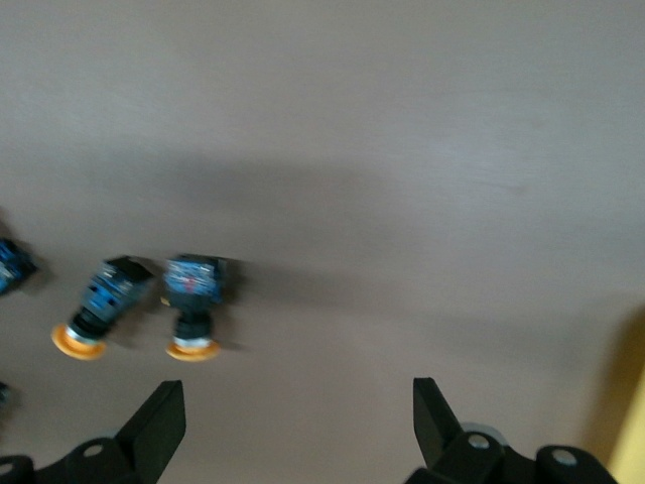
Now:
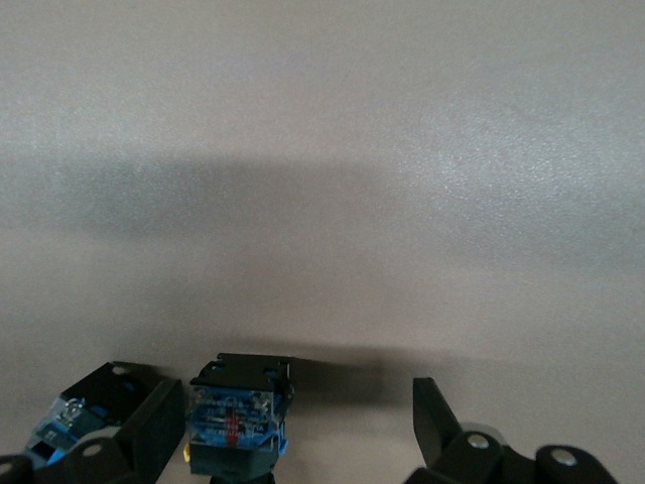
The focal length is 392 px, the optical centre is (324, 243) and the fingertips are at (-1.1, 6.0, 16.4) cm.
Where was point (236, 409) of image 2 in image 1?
[191, 274]
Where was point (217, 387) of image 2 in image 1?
[181, 262]
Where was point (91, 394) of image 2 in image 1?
[118, 266]
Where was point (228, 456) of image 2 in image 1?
[186, 297]
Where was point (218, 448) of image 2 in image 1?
[181, 293]
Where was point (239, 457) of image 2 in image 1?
[192, 298]
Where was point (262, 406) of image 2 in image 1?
[206, 273]
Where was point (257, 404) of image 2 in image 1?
[203, 272]
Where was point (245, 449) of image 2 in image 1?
[196, 294]
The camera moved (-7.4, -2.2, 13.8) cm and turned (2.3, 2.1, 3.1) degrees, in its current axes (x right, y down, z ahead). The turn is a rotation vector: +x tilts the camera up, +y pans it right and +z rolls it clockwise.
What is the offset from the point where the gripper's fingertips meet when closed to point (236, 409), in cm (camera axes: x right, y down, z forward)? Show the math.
In image 1: (191, 274)
Lens distortion: small
Corrected for the turn = (191, 274) rotated by (-2.3, -2.1, -3.1) degrees = (176, 298)
Disparity in y = 298 - 409 = -111 px
Pixels from centre = 298 - 243 = 55 px
Depth = (focal length · move down - pixels from centre · move ahead) / disparity = (392 · (-2.2) - 55 · 13.8) / (-111) = (-862.4 - 759) / (-111) = -1621.4 / (-111) = 14.6 cm
Right of the camera = (x - centre x) · depth / focal length = (236 - 324) · 14.6 / 392 = -3.3 cm
Down from the camera = (y - centre y) · depth / focal length = (409 - 243) · 14.6 / 392 = 6.2 cm
From the fingertips = (right, down, depth) - fingertips = (-3.3, 6.2, 14.6) - (-1.1, 6.0, 16.4) = (-2.2, 0.2, -1.8) cm
Between the fingers? maybe
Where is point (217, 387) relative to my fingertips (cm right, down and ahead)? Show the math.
In image 1: (181, 262)
Lens distortion: small
Corrected for the turn = (181, 262) rotated by (-2.3, -2.1, -3.1) degrees = (166, 286)
Disparity in y = 286 - 387 = -101 px
Pixels from centre = 286 - 243 = 43 px
Depth = (focal length · move down - pixels from centre · move ahead) / disparity = (392 · (-2.2) - 43 · 13.8) / (-101) = (-862.4 - 593.4) / (-101) = -1455.8 / (-101) = 14.4 cm
Right of the camera = (x - centre x) · depth / focal length = (217 - 324) · 14.4 / 392 = -3.9 cm
Down from the camera = (y - centre y) · depth / focal length = (387 - 243) · 14.4 / 392 = 5.3 cm
From the fingertips = (right, down, depth) - fingertips = (-3.9, 5.3, 14.4) - (-1.1, 6.0, 16.4) = (-2.8, -0.7, -2.0) cm
Between the fingers? maybe
